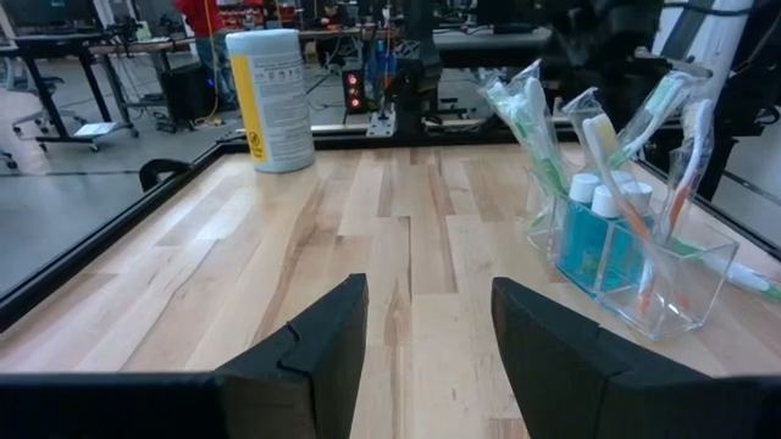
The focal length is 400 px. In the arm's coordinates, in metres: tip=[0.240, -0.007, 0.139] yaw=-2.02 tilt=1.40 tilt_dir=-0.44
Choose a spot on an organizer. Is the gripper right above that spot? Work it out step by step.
Organizer: pixel (590, 244)
Where the gripper would land: below the image
Error right in the image ≈ 0.163 m
Error up in the image ≈ 0.219 m
Image right, in the arm's axes = (cos(yaw), sin(yaw)) = (cos(-2.02), sin(-2.02)) = (-0.434, -0.901)
Image up, in the arm's axes = (-sin(yaw), cos(yaw)) = (0.901, -0.434)
Move = error right * image right + error up * image up = 0.163 * (-0.434, -0.901) + 0.219 * (0.901, -0.434) = (0.127, -0.242) m
Target = tip + move = (0.240, -0.007) + (0.127, -0.242) = (0.367, -0.249) m
Distance to move = sqrt(0.127^2 + (-0.242)^2) = 0.273 m
Lined up (within 0.02 m)? 0.273 >= 0.02, so no
